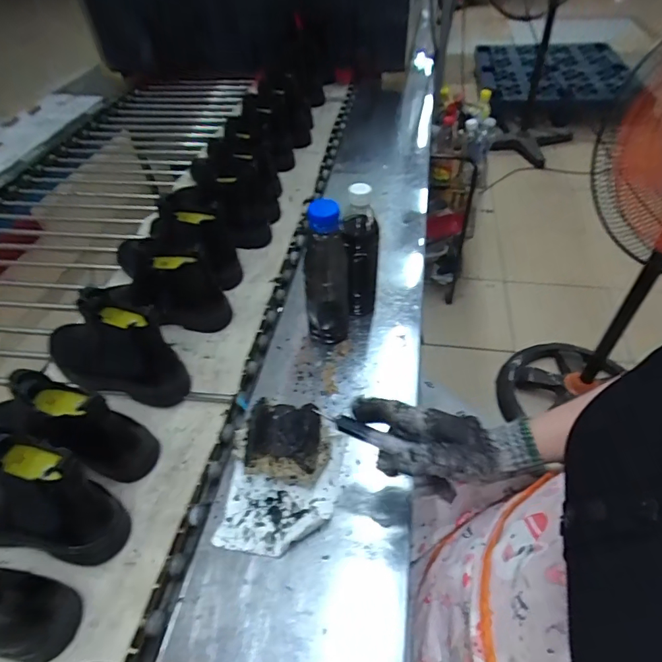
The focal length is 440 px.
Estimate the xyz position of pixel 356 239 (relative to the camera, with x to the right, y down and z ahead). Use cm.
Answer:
(3.5, -12.7, 61.7)

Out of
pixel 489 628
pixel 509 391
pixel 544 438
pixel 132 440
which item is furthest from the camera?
pixel 509 391

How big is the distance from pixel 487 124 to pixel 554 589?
4.353ft

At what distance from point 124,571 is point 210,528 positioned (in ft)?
0.359

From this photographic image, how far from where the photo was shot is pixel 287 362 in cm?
65.6

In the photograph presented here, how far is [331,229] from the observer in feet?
1.829

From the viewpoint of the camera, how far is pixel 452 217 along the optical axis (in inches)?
62.88

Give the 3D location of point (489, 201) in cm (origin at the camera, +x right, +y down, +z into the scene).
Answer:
(76.1, -62.2, 212.8)

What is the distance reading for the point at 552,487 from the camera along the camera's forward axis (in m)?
0.391

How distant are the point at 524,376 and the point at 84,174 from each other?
1.412m

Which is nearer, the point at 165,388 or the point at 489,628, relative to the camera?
the point at 489,628

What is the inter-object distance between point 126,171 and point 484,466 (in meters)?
1.132

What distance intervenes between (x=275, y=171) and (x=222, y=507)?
0.809 metres

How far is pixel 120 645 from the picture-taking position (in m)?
0.449

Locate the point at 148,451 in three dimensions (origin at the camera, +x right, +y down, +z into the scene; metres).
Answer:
(-0.237, 0.157, 0.574)

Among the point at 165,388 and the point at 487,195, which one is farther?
the point at 487,195

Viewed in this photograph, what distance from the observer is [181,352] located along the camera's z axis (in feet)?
2.381

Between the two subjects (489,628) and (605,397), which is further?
(489,628)

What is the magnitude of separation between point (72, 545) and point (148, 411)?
0.717ft

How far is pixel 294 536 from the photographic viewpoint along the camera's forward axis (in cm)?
48.0

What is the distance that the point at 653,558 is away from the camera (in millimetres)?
196

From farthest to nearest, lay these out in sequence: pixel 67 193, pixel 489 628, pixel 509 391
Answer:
pixel 509 391 → pixel 67 193 → pixel 489 628

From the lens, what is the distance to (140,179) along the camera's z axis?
1121 millimetres
